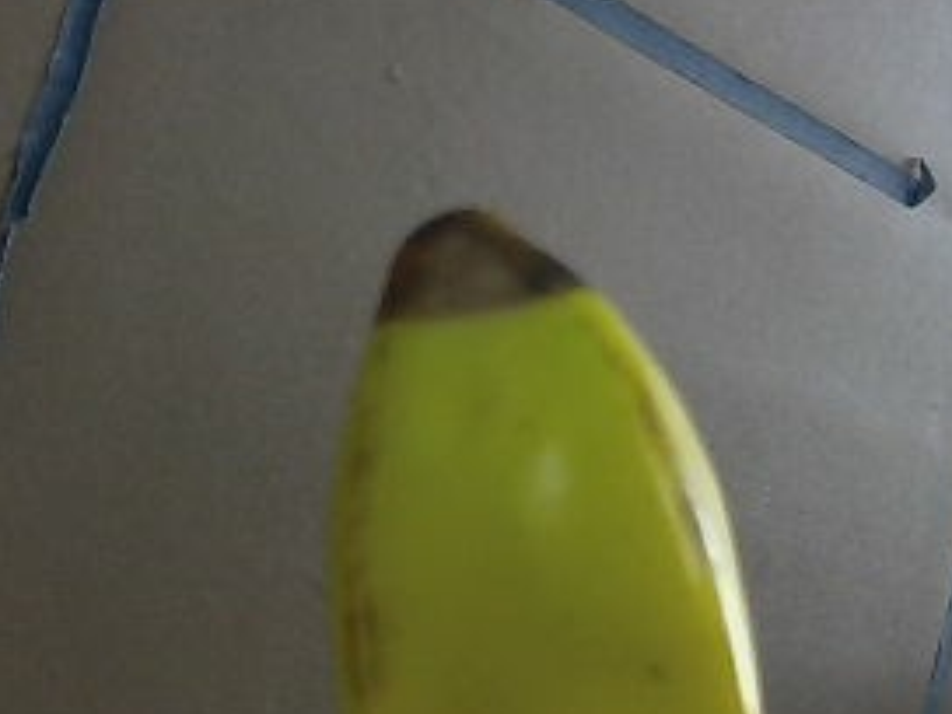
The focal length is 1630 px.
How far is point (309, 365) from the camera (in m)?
0.382
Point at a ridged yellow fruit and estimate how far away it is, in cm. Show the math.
Location: (540, 614)
Edge pixels: (340, 671), (747, 626)
Apparent size = √((747 − 340)² + (671 − 626)²) = 409 px
True size ≈ 4.1 cm
Depth = focal length × true size ÷ apparent size = 1630 × 4.1 ÷ 409 = 16.3 cm
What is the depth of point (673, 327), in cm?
46.9
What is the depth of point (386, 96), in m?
0.389
